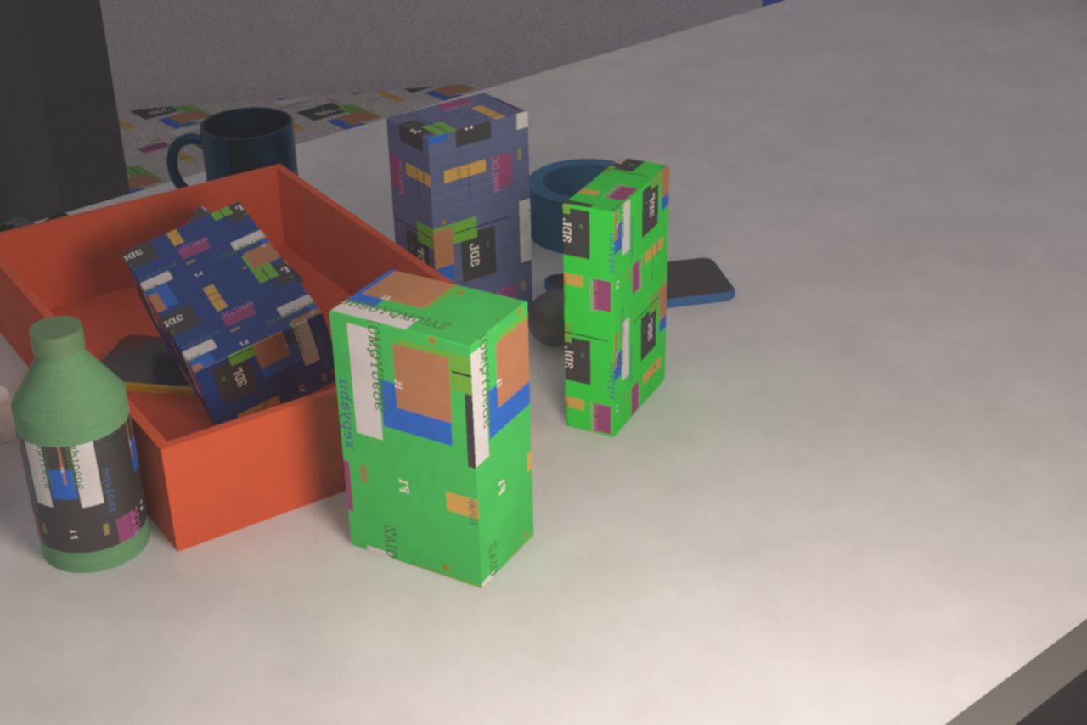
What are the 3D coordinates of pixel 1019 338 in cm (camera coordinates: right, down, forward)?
(36.4, -1.9, 119.7)

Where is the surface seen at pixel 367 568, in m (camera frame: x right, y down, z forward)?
(-0.108, 0.126, 0.955)

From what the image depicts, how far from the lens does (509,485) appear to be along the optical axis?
0.936 meters

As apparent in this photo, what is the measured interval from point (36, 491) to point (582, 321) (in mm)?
364

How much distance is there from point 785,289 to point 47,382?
24.23 inches

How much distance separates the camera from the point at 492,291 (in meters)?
1.229

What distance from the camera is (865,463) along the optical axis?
104.8 centimetres

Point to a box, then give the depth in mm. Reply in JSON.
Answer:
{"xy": [464, 192], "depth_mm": 1174}

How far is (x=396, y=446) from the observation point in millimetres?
918

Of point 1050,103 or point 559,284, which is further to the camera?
point 1050,103

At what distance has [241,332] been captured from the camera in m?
1.069

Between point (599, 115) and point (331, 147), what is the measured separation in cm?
28.4

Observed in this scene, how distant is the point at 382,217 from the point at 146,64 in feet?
9.544

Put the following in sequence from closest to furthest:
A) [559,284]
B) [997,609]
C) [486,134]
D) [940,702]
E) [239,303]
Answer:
[940,702], [997,609], [239,303], [486,134], [559,284]

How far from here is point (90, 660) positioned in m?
0.884

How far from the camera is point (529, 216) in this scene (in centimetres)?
122.2

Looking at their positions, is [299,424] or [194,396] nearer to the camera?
[299,424]

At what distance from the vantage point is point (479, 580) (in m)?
0.932
